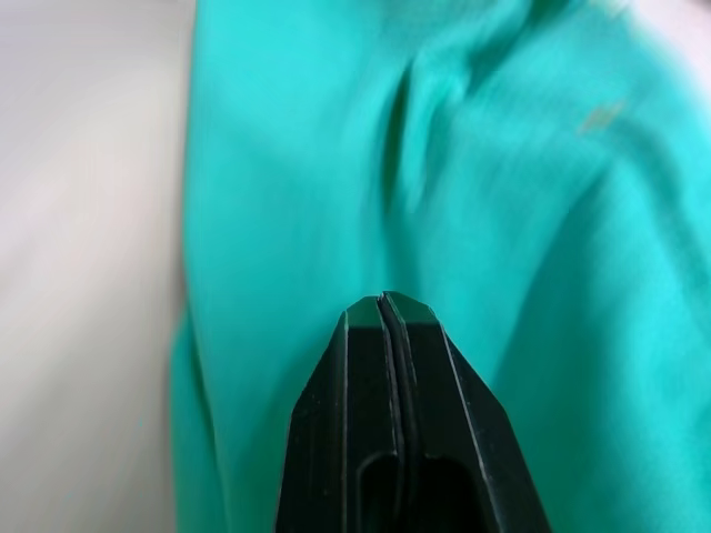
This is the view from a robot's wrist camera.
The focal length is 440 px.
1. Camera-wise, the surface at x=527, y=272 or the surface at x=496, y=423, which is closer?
surface at x=496, y=423
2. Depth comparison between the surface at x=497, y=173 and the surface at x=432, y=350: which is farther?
surface at x=497, y=173
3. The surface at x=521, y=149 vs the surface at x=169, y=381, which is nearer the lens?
surface at x=169, y=381
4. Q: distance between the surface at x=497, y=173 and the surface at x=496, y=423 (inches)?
2.9
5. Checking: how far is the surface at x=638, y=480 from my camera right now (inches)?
2.9
